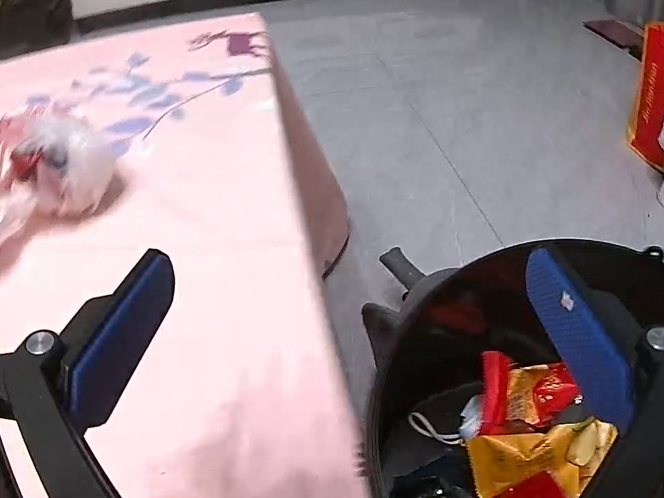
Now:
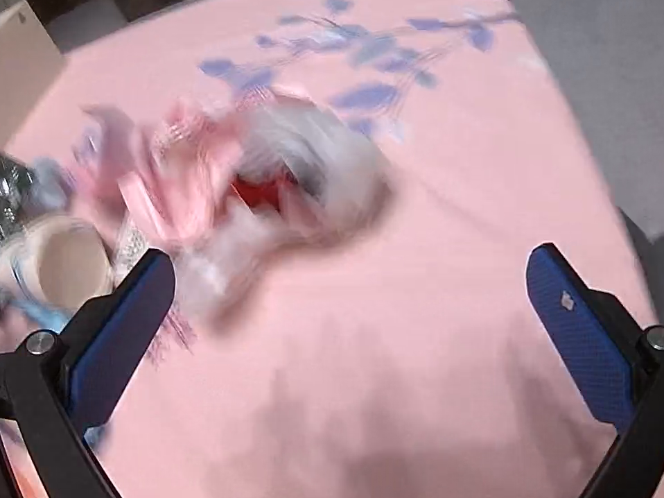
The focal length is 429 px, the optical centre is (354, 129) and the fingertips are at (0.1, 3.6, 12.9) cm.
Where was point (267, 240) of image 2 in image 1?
[26, 203]
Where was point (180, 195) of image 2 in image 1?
out of view
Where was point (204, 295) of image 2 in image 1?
out of view
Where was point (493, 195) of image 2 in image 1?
[199, 193]
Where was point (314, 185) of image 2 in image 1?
[58, 164]
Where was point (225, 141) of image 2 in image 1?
[17, 135]
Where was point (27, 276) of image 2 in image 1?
out of view
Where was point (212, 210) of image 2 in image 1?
out of view
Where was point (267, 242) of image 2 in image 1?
[25, 205]
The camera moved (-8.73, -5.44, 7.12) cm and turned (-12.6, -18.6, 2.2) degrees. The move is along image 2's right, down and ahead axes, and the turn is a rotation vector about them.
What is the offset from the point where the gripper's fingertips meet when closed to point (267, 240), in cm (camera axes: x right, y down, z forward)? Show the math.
In image 1: (26, 203)
Lens distortion: too large to triangulate
Depth ≈ 21.4 cm
Right of the camera ≈ -4.5 cm
Down from the camera ≈ 5.7 cm
Offset = (right, down, depth) - fingertips = (-4.5, 5.7, 21.4) - (0.1, 3.6, 12.9) = (-4.6, 2.1, 8.5) cm
Between the fingers? no
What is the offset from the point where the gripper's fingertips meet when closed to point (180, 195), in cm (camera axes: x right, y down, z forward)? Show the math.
In image 1: out of view, so can't triangulate
Depth ≈ 22.7 cm
Right of the camera ≈ -9.9 cm
Down from the camera ≈ 3.7 cm
Offset = (right, down, depth) - fingertips = (-9.9, 3.7, 22.7) - (0.1, 3.6, 12.9) = (-10.0, 0.1, 9.8) cm
Between the fingers? no
